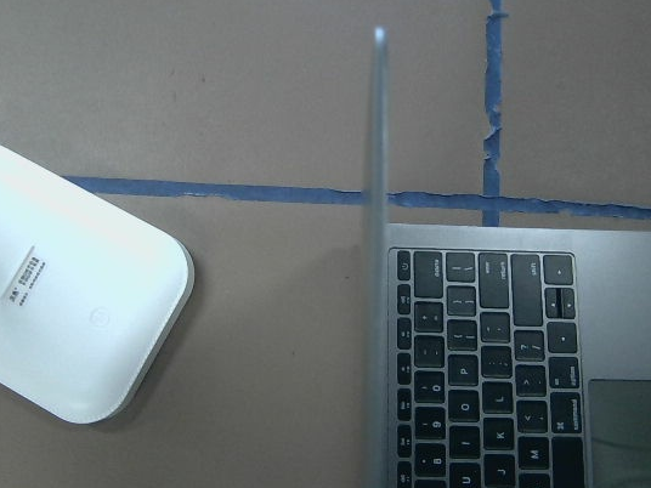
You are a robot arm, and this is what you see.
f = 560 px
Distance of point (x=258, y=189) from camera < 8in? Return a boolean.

False

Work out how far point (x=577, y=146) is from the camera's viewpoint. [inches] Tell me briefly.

From the viewpoint of this photo, point (x=577, y=146) is 13.7in away.

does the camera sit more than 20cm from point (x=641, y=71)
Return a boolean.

True

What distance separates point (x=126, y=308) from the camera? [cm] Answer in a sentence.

From where the picture was taken, point (x=126, y=308) is about 31.7cm away.

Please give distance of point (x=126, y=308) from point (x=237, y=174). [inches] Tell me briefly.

The real-world distance between point (x=126, y=308) and point (x=237, y=174) is approximately 4.1in.

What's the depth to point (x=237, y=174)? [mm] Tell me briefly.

The range from the camera to point (x=237, y=174) is 354mm.

